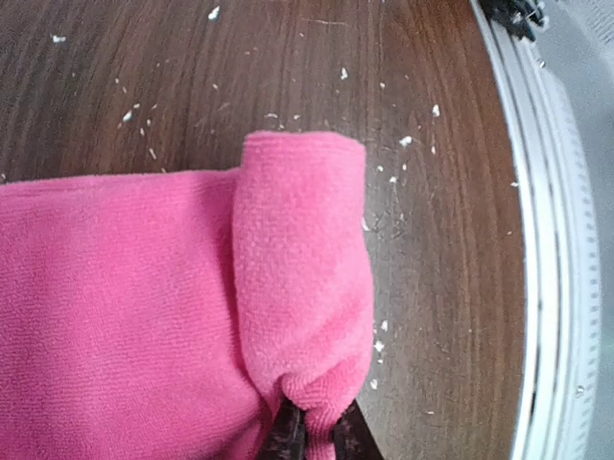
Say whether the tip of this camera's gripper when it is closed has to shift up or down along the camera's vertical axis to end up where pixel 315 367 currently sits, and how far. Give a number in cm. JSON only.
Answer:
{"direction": "up", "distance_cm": 2.1}

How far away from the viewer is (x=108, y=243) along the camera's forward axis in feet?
0.252

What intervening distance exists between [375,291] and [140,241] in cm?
8.3

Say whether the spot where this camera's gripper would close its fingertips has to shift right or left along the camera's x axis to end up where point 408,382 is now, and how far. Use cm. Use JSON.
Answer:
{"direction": "right", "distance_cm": 3.7}

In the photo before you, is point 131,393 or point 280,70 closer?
point 131,393

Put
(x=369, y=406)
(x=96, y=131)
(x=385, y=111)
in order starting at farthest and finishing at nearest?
(x=385, y=111) > (x=369, y=406) > (x=96, y=131)

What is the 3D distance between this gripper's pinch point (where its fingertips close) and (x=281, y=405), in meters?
0.017

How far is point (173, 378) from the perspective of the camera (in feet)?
0.257

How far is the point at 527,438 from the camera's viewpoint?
0.477 feet

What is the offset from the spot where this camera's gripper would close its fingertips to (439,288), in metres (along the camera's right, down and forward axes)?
(0.053, -0.032, 0.038)

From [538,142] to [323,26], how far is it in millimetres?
170

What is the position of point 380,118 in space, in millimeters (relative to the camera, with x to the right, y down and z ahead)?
(29, -53, 133)

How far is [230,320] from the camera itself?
3.37 inches

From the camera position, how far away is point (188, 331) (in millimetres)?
81

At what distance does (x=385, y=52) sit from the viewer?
5.61 inches

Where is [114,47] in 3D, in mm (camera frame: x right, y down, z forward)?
(-78, -75, 94)

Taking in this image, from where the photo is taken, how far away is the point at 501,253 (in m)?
0.151

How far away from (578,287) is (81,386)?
0.933ft

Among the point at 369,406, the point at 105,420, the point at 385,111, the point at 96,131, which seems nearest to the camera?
the point at 105,420

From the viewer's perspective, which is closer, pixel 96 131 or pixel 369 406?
pixel 96 131

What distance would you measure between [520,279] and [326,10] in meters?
0.177

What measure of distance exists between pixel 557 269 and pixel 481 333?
93mm

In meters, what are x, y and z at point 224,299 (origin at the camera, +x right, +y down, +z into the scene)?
(-0.025, 0.016, 0.086)

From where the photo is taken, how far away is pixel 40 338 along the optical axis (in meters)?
0.065

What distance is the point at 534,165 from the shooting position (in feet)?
0.589

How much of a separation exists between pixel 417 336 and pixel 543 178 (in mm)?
153

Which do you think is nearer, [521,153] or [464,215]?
[464,215]
